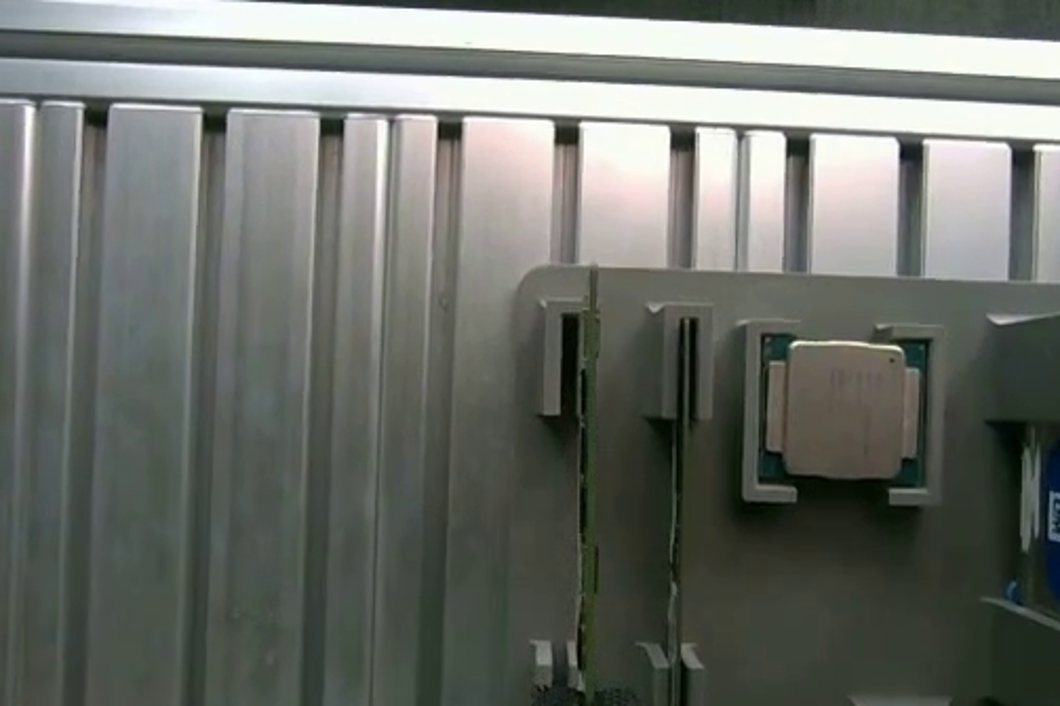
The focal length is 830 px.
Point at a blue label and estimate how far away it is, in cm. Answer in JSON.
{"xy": [1056, 508], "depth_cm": 25.2}
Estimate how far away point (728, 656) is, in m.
0.273
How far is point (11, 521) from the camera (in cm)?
27.5
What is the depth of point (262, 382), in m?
0.278
